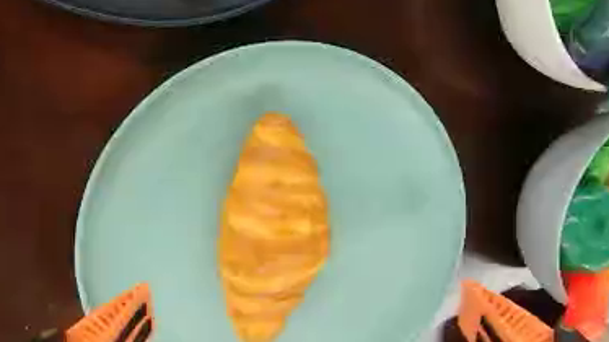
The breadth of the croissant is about 6 centimetres.
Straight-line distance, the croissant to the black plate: 14 centimetres.
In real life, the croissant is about 14 centimetres long.
